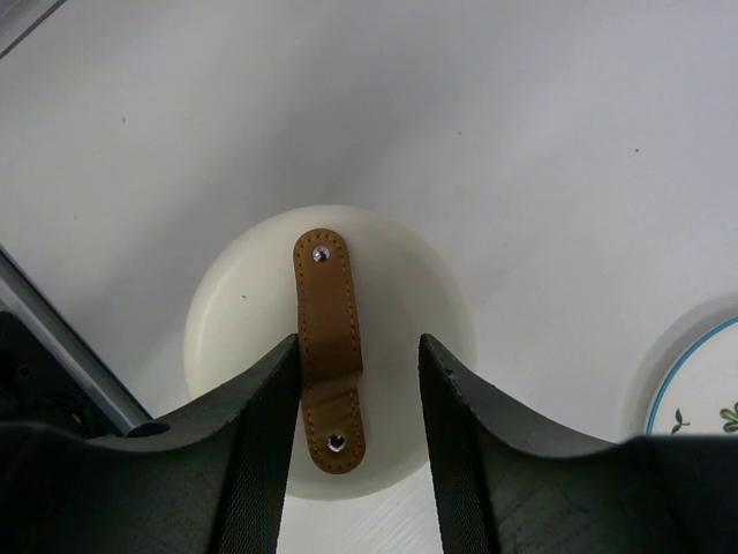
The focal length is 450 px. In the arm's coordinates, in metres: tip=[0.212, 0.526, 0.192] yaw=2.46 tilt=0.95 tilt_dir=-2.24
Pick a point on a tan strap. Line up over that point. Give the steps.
Tan strap: at (326, 299)
Spot straight below the gripper: (357, 341)
Error right in the picture ~ -0.011 m
Error up in the picture ~ 0.014 m
Picture right, in the arm's axes = (cos(yaw), sin(yaw)) = (cos(2.46), sin(2.46)) = (-0.777, 0.630)
Picture up, in the arm's axes = (-sin(yaw), cos(yaw)) = (-0.630, -0.777)
Move = error right * picture right + error up * picture up = -0.011 * (-0.777, 0.630) + 0.014 * (-0.630, -0.777) = (0.000, -0.018) m
Target = tip + move = (0.212, 0.526) + (0.000, -0.018) = (0.212, 0.508) m
Distance to move = sqrt(0.000**2 + (-0.018)**2) = 0.018 m
Lined up before moving (within 0.02 m)? 0.018 < 0.02, so yes
